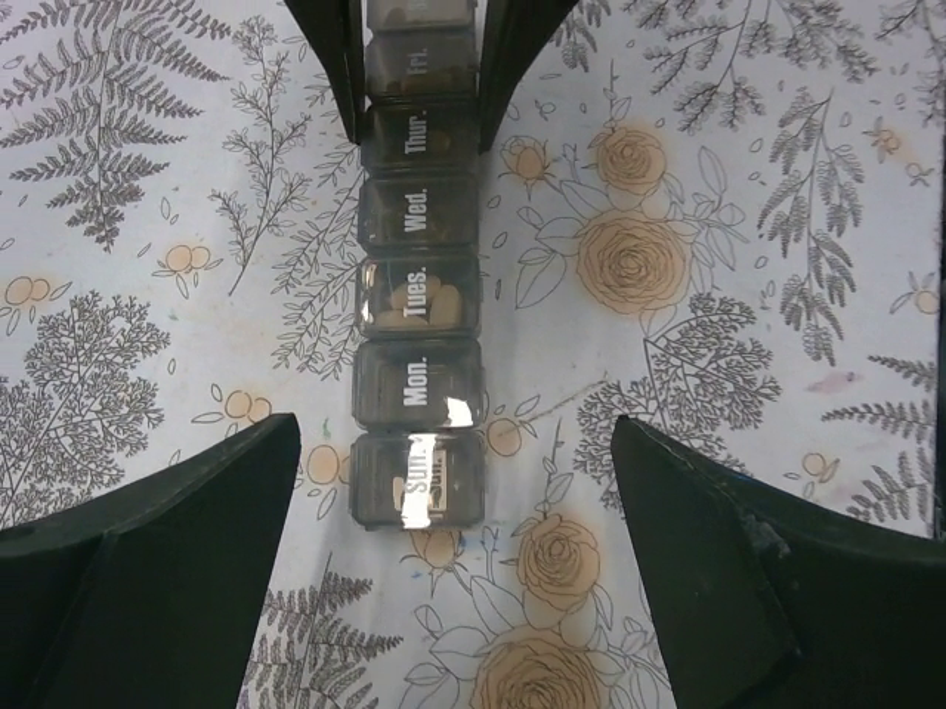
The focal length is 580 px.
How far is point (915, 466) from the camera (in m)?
0.187
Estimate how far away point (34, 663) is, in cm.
6.2
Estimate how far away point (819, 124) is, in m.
0.218
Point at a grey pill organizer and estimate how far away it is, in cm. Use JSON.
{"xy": [419, 457], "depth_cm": 16.9}
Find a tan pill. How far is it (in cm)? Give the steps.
Pixel: (448, 303)
Edge pixels: (446, 285), (446, 325)
Apparent size = 325 - 285 = 40 px
True size ≈ 1.3 cm
Distance = focal length · true size / apparent size = 580 · 1.3 / 40 = 18.9 cm
